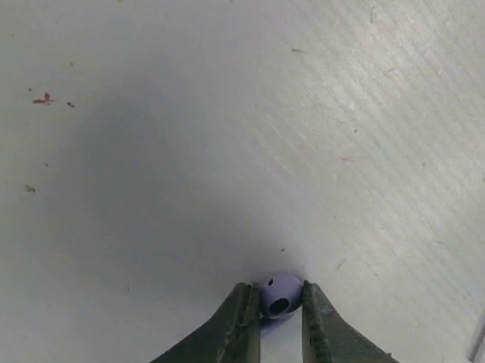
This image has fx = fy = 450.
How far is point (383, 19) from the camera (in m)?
0.127
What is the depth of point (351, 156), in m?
0.140
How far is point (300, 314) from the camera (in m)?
0.157
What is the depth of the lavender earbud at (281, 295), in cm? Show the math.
Real size ≈ 1.5 cm
Edges: (281, 273), (281, 318)
Size in pixels = 318 - 273 = 45 px
Depth = focal length × real size / size in pixels = 450 × 1.5 / 45 = 15.0 cm
